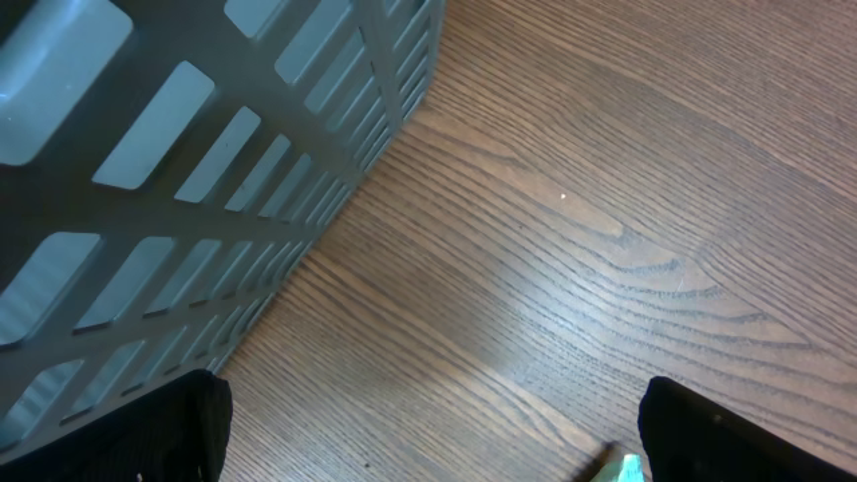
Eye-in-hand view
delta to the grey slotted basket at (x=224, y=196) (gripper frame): left 0.062 m, then up 0.027 m, then forward 0.054 m
